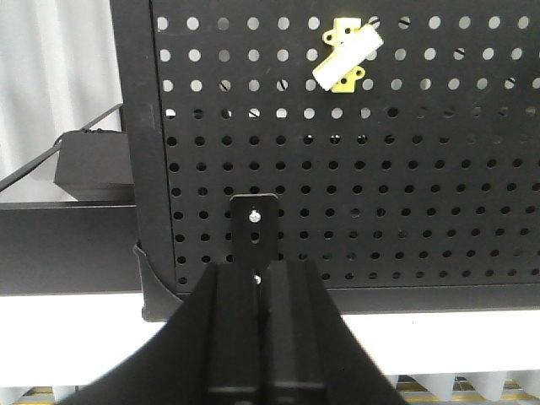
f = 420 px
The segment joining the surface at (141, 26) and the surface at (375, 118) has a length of 0.14 m.
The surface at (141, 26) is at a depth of 0.22 m.
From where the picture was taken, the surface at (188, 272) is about 0.27 m away.
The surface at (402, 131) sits 0.24 m from the camera.
